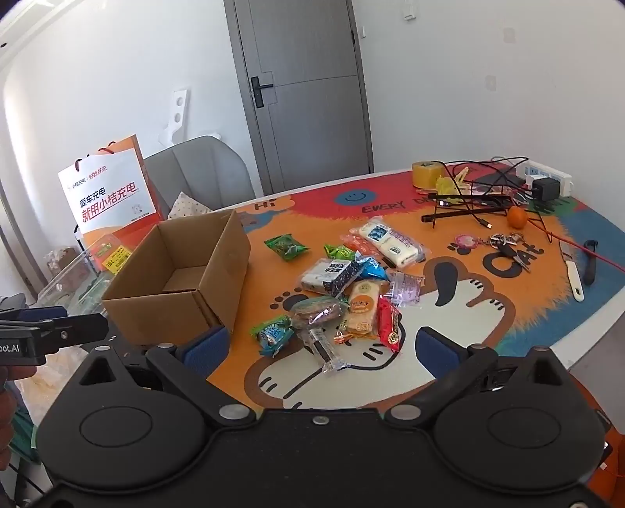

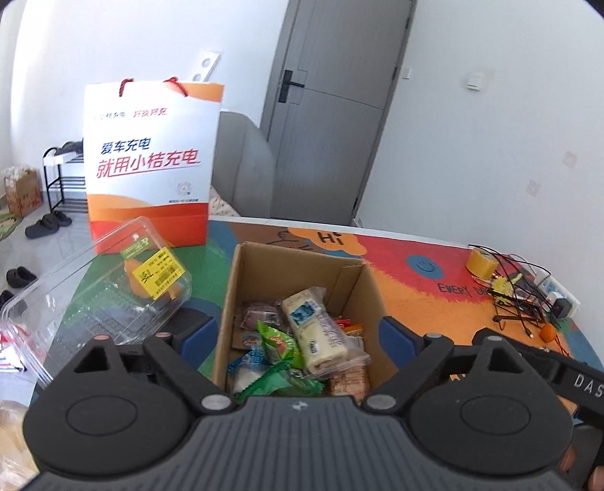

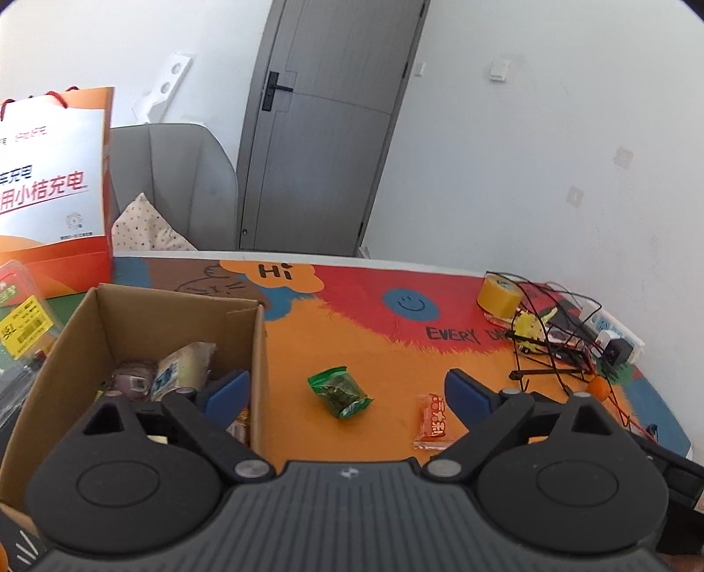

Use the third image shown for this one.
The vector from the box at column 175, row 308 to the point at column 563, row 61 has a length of 121.1 centimetres.
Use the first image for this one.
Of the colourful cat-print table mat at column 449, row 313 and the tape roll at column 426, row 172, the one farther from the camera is the tape roll.
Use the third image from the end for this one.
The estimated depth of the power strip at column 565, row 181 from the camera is 46.1 centimetres.
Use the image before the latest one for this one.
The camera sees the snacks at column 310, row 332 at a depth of 26.4 centimetres.
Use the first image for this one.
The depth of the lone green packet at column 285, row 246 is 46.8 centimetres.
